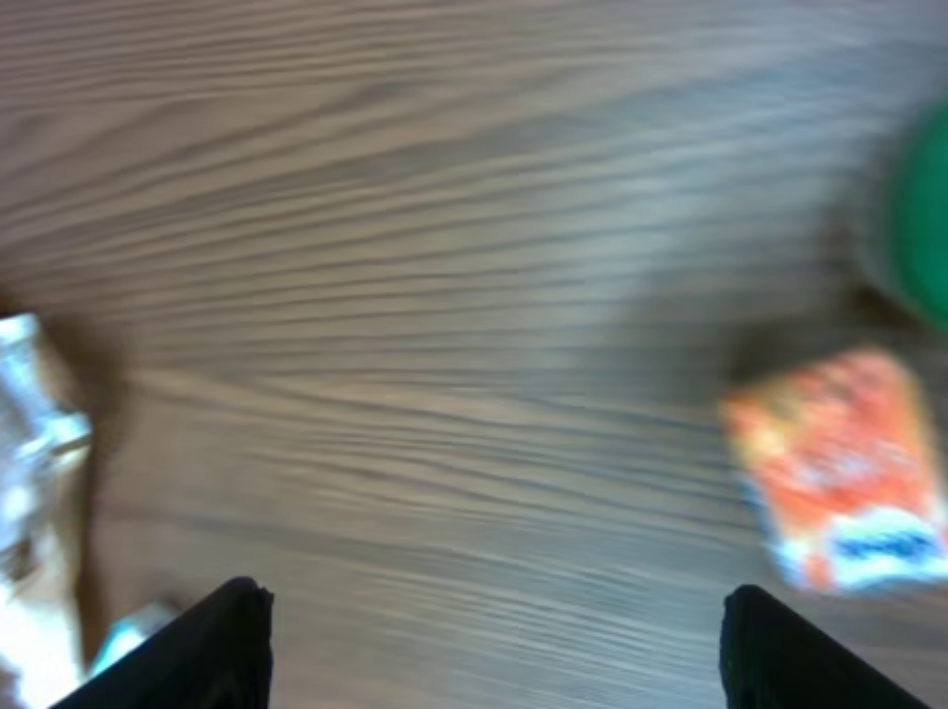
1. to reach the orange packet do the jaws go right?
yes
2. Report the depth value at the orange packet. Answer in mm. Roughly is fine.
205 mm
